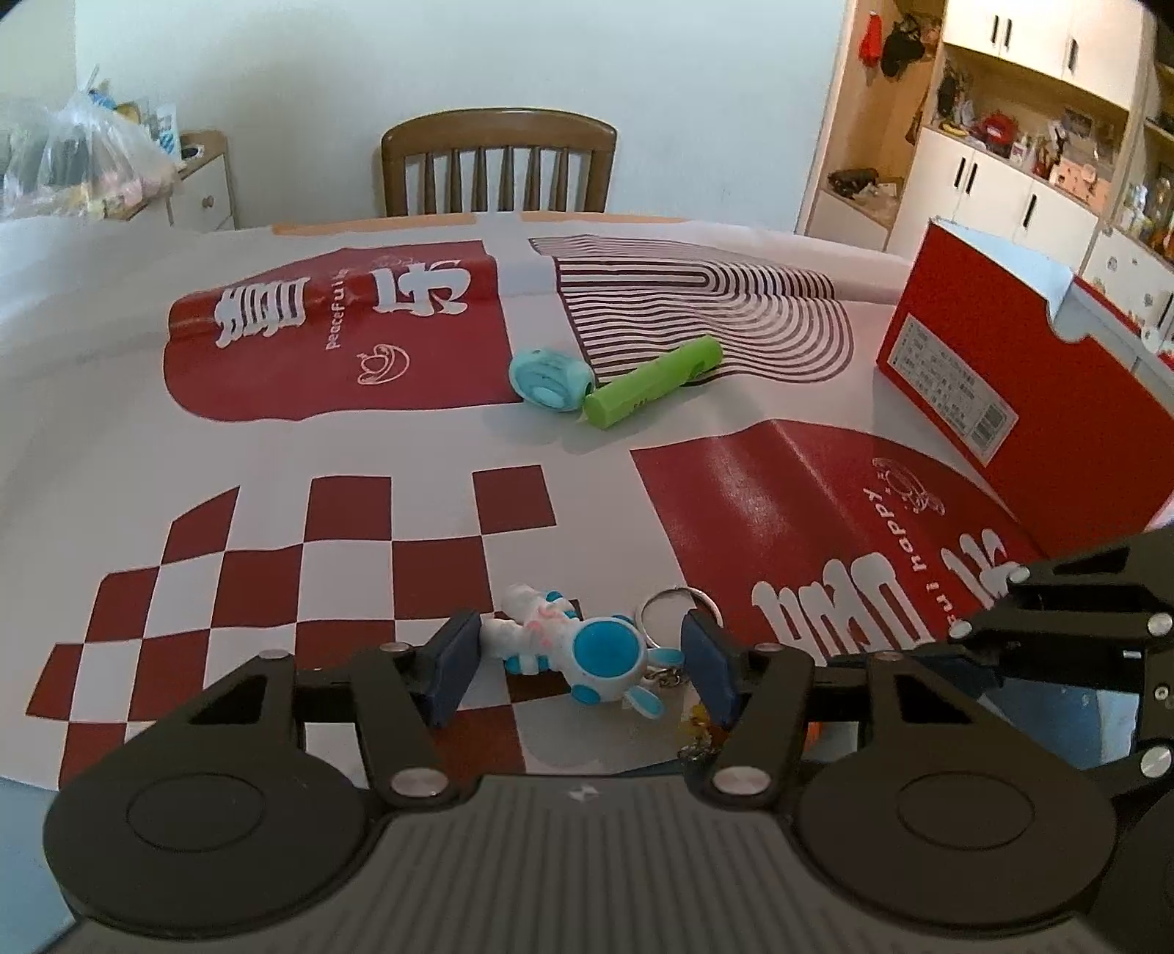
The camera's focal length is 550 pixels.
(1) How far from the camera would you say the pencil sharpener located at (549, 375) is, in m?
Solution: The pencil sharpener located at (549, 375) sits about 0.239 m away.
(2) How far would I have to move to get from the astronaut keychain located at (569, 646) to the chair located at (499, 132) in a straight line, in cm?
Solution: That's roughly 103.8 cm.
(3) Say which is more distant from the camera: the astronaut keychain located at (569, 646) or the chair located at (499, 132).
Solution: The farther one is the chair.
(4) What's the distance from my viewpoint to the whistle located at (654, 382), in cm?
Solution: That's 25.1 cm.
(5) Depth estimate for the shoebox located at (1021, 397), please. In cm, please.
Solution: About 22.4 cm.
